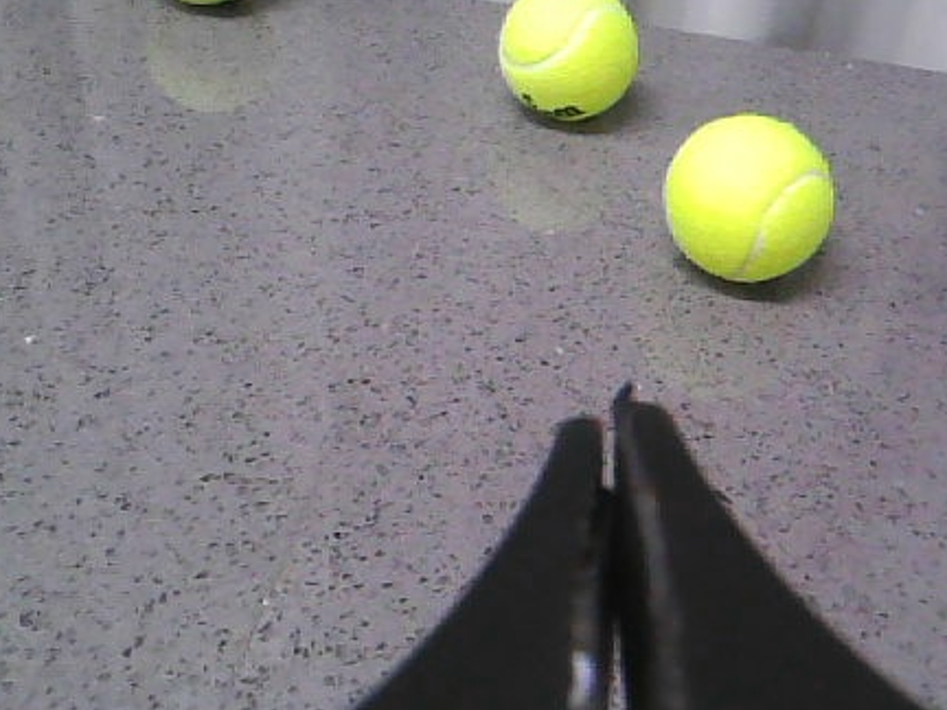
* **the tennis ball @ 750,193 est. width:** 7 centimeters
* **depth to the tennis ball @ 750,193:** 40 centimeters
